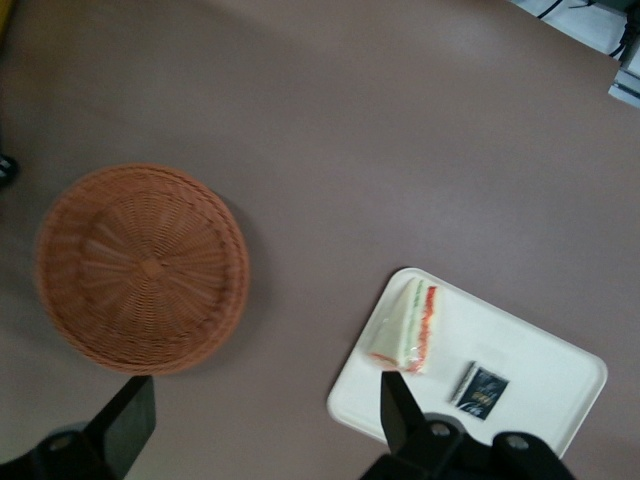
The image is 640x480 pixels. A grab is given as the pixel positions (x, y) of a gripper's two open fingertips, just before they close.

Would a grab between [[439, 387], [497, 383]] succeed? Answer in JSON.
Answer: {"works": false, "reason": "finger_hits_object"}

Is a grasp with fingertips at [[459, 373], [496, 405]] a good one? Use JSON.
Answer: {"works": true}

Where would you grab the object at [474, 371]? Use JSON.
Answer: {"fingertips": [[450, 407], [486, 362]]}

